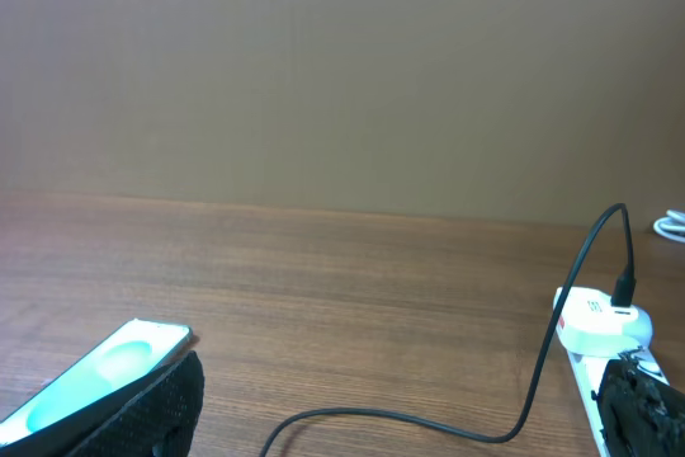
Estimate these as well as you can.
The gripper needs to line up with the phone; what side-to-side move does that take, in cm?
left 22.8
How far forward, along the gripper's axis, is the phone from the tips of the jaws, in cm? Leave out the unit.
21.2
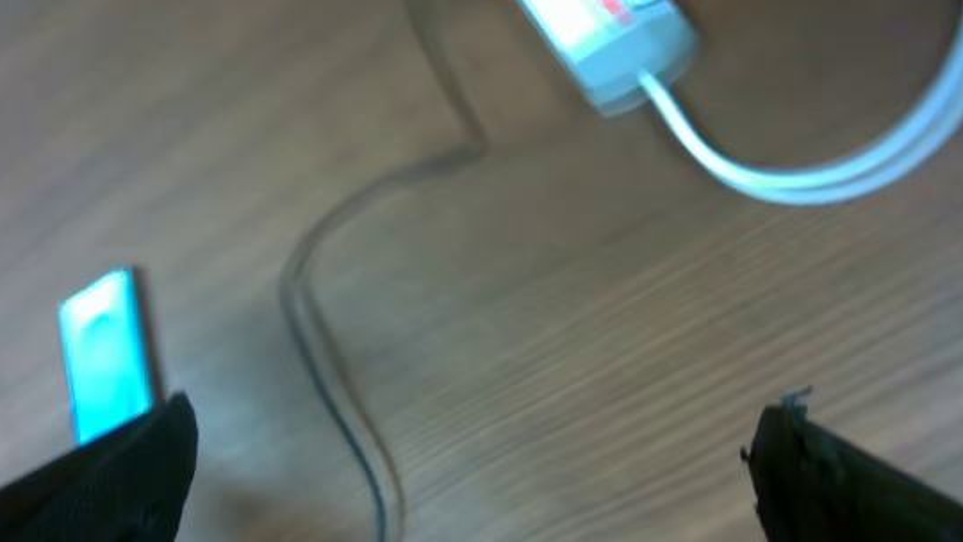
The gripper needs to line up with the phone @ (106,336); what side-to-side move does that take, in cm?
left 26.7
How far forward, along the gripper's axis, is the phone @ (106,336) from the tips of the jaws, in cm? Leave out the unit.
26.7
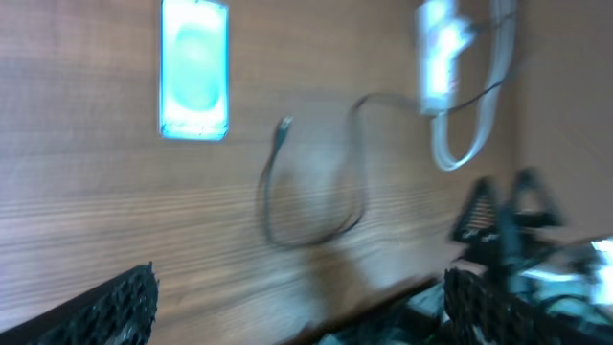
The gripper needs to line up with the phone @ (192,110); what side-to-side move does that take, in cm?
left 12.6
How far forward, along the gripper's axis, is the phone from the tips of the jaws, in cm? Leave out the unit.
26.5
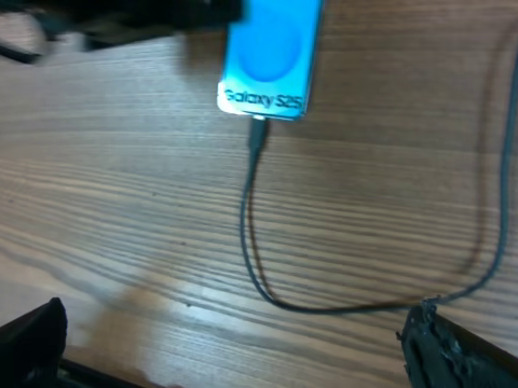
The gripper needs to line up with the phone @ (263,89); what side-to-side move does that take, in cm?
right 2.1
How far forward, along the gripper's axis, is the phone from the tips of the jaws, in cm? Leave out the unit.
20.7
